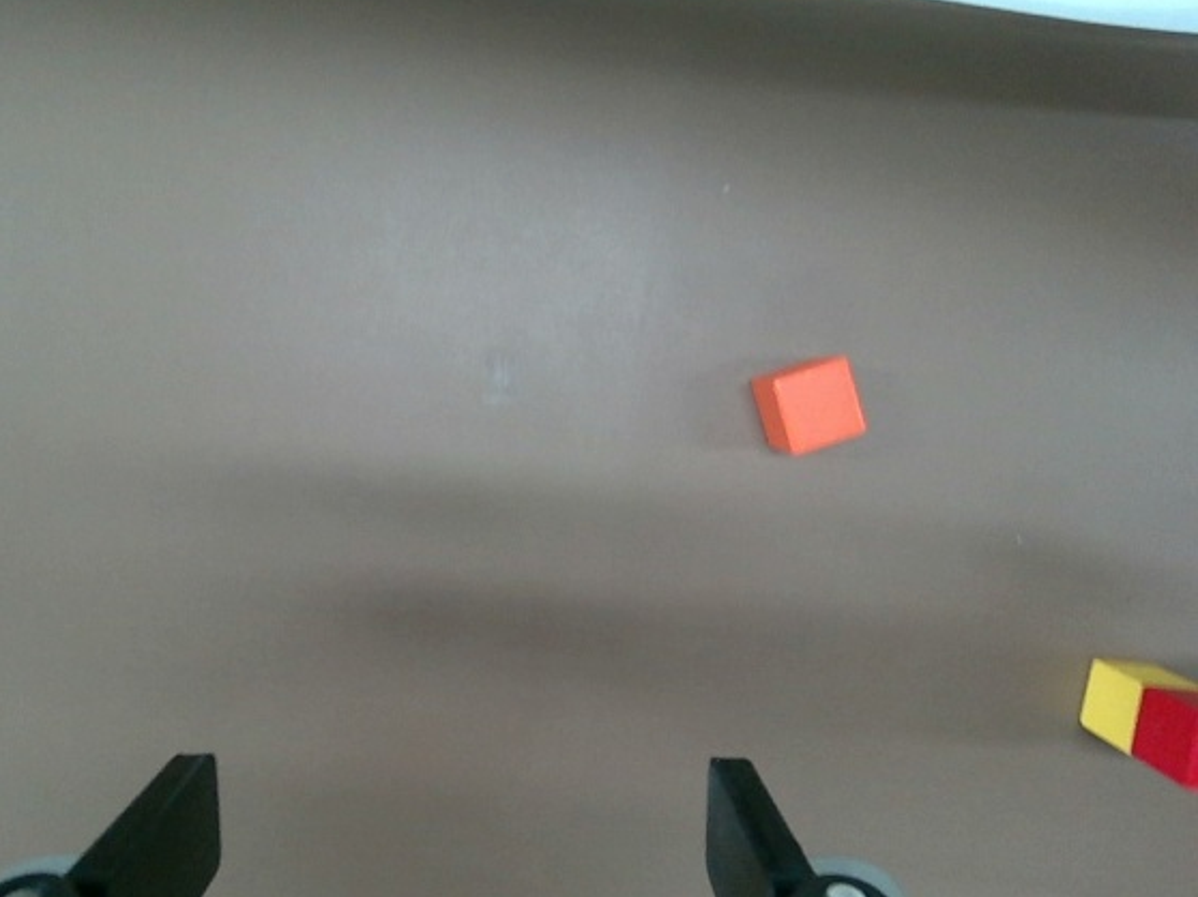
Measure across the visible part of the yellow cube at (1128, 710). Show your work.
True size ≈ 6.4 cm
Endpoints: (1113, 745), (1149, 664)
Apparent size = √((1149 - 1113)² + (745 - 664)²) = 89 px
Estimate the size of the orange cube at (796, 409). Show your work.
True size ≈ 6.0 cm
Endpoints: (763, 420), (858, 391)
Apparent size = √((858 - 763)² + (420 - 391)²) = 99 px
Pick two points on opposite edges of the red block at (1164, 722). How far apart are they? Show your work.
True size ≈ 5.2 cm
Endpoints: (1164, 689), (1164, 773)
Apparent size = 773 - 689 = 84 px
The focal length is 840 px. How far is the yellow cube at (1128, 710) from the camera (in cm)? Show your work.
Distance from the camera = focal length · true size / apparent size = 840 · 6.4 / 89 = 60.4 cm
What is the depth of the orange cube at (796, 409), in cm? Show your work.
Distance from the camera = focal length · true size / apparent size = 840 · 6.0 / 99 = 50.9 cm
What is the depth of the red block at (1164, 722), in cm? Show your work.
Distance from the camera = focal length · true size / apparent size = 840 · 5.2 / 84 = 52.0 cm
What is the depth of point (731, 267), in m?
0.552
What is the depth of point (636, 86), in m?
0.538
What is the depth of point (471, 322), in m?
0.553
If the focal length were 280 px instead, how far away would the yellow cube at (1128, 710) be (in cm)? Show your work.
Distance from the camera = focal length · true size / apparent size = 280 · 6.4 / 89 = 20.1 cm
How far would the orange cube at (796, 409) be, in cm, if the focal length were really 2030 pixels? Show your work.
Distance from the camera = focal length · true size / apparent size = 2030 · 6.0 / 99 = 123.0 cm
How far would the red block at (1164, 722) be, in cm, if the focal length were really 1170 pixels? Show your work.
Distance from the camera = focal length · true size / apparent size = 1170 · 5.2 / 84 = 72.4 cm
